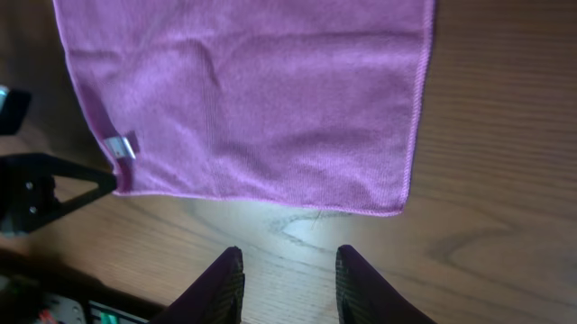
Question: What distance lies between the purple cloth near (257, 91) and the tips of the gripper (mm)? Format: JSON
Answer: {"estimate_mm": 167}

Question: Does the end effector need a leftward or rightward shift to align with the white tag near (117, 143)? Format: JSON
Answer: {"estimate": "left"}

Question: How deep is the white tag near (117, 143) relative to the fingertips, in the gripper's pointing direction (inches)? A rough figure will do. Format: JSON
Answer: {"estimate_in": 8}

